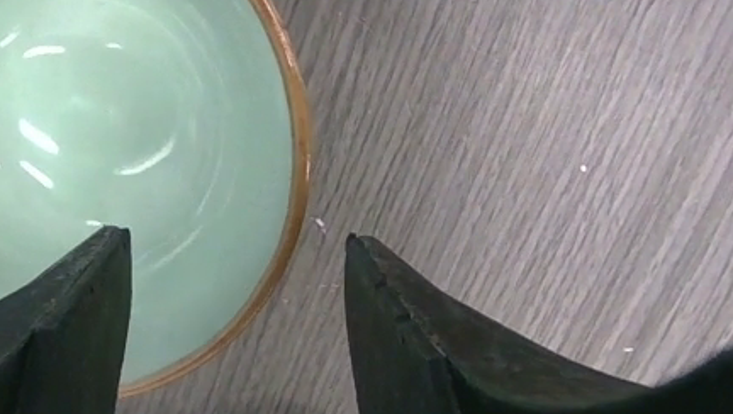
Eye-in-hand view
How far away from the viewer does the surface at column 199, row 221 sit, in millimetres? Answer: 189 millimetres
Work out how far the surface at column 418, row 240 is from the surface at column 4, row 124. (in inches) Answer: 4.7 inches
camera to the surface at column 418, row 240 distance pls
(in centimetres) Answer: 21.3 centimetres
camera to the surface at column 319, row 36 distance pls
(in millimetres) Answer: 199 millimetres
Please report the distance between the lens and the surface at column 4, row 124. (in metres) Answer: 0.187 metres
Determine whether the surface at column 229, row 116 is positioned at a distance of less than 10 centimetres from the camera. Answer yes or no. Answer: No
